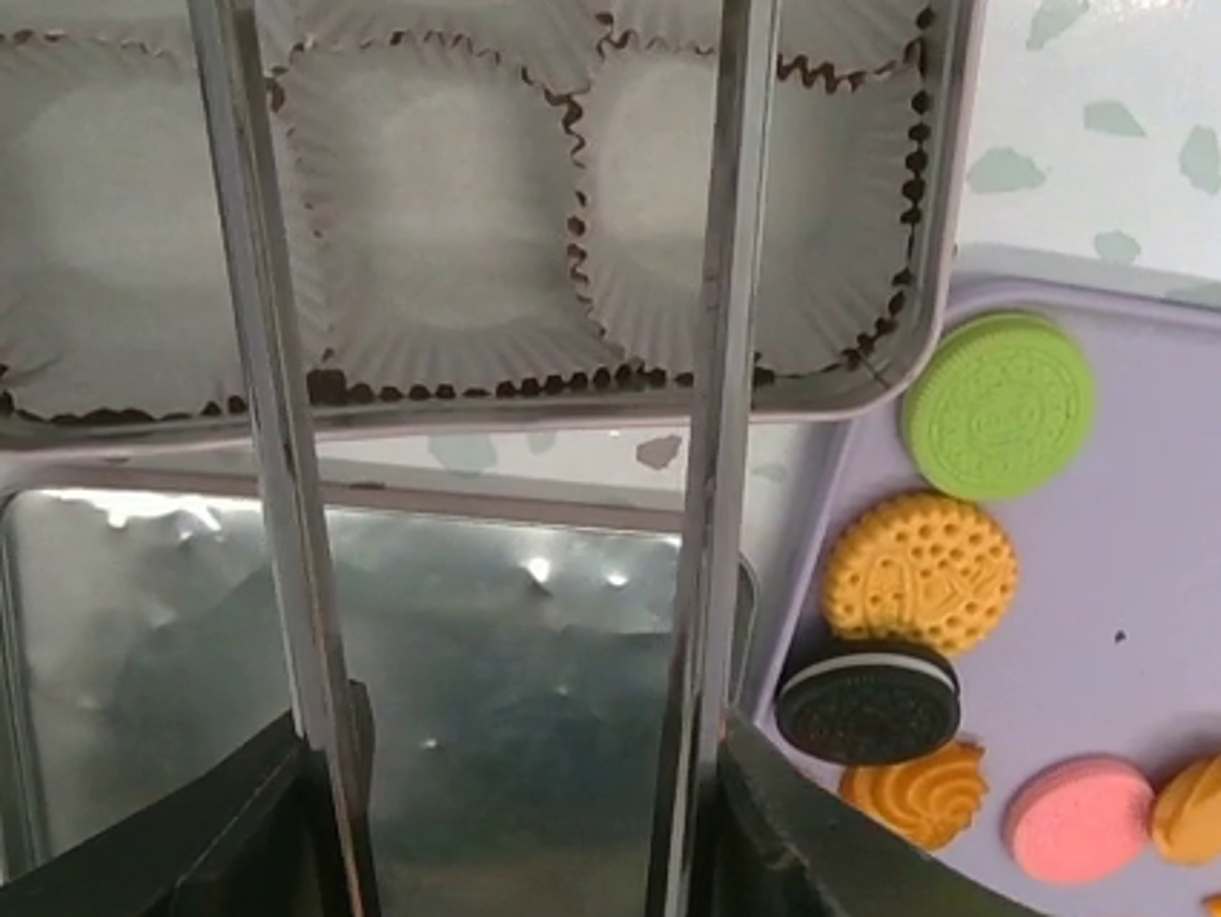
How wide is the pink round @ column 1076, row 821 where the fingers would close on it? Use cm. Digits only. 4.2
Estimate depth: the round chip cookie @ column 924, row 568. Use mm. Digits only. 270
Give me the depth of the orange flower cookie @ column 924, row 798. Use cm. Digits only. 30.4
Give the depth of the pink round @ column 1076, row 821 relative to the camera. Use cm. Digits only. 32.1
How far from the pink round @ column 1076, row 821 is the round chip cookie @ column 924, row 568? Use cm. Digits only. 10.8
